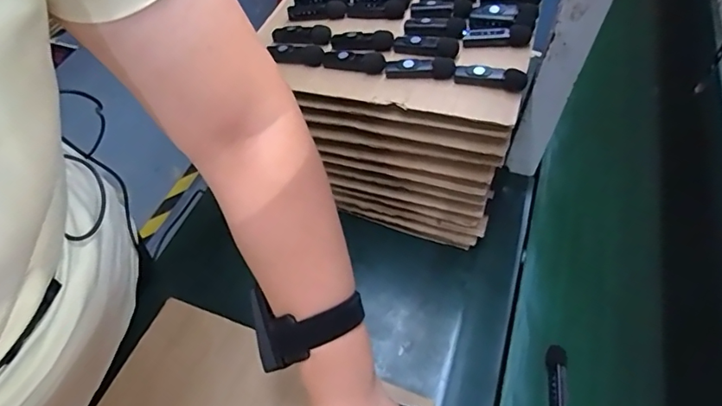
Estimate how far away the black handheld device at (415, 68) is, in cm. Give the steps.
Edges: (384, 68), (455, 68)
Real size ≈ 6.8 cm
Size in the image = 455 - 384 = 71 px
Focal length ≈ 500 px
Distance from the camera = focal length * real size / size in the image = 500 * 6.8 / 71 = 47.9 cm
